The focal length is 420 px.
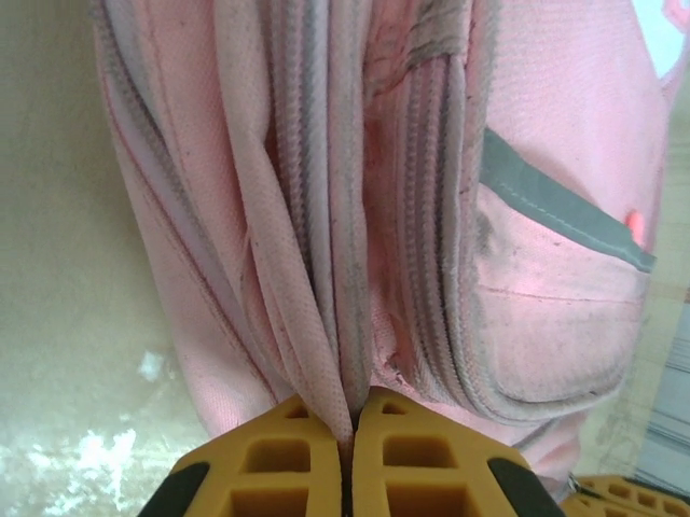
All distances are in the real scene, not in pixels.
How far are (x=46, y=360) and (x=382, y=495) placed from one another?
11.3 centimetres

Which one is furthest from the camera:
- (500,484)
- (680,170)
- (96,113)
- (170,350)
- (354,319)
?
(680,170)

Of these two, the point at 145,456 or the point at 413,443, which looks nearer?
the point at 413,443

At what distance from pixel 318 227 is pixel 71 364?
10.1cm

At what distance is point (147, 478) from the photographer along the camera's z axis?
14.7cm

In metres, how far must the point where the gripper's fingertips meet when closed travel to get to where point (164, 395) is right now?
0.08

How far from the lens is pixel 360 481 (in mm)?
59

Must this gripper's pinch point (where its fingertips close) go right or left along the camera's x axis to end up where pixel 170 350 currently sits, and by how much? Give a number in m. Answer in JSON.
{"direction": "left", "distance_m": 0.059}

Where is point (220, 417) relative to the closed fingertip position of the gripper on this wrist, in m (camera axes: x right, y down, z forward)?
(-0.039, 0.017, 0.039)

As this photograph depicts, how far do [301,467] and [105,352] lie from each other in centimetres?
9.0

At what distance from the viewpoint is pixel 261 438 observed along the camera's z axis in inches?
2.82

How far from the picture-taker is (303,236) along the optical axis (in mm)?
75

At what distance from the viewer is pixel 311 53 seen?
0.229 ft

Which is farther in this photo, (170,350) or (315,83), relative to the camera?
(170,350)

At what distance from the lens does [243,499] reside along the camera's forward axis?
2.37 inches

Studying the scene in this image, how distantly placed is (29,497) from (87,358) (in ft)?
0.14

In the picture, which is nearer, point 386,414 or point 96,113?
point 386,414

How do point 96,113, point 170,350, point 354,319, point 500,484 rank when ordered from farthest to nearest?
point 170,350 → point 96,113 → point 354,319 → point 500,484

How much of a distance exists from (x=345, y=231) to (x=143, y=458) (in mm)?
123

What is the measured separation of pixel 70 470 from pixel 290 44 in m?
0.14

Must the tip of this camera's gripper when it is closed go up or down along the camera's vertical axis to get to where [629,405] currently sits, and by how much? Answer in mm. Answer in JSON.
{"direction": "down", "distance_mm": 155}

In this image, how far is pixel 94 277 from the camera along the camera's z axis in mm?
126

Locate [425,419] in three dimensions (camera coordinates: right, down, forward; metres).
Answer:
(0.015, 0.030, 0.076)

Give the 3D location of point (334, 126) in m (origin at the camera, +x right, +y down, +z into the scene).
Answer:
(-0.001, -0.023, 0.074)

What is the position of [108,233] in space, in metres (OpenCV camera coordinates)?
(-0.071, -0.007, 0.127)

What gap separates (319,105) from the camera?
0.236 feet

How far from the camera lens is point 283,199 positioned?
7.4 cm
